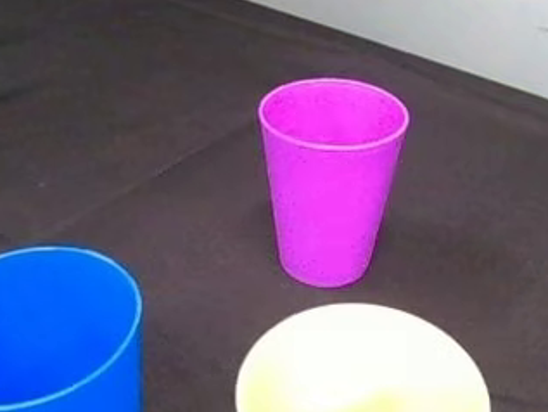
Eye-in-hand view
The front-to-back separation from the blue cup at pixel (x=28, y=385) back to the purple cup at pixel (x=334, y=175) is 0.04 m.
The purple cup at pixel (x=334, y=175) lies at a distance from the blue cup at pixel (x=28, y=385) of about 0.14 m.
From where the picture was taken, point (x=293, y=123) is about 0.32 m away.
As for point (x=225, y=300) and point (x=163, y=224), the farther away is point (x=163, y=224).
Point (x=332, y=250) sits 0.31 m from the camera.
As far as I can tell, point (x=476, y=317) is 0.31 m from the camera.
Along the camera's viewing axis, point (x=533, y=369) is 0.28 m out.
The actual distance between point (x=365, y=99) and point (x=293, y=123) is close to 0.04 m.
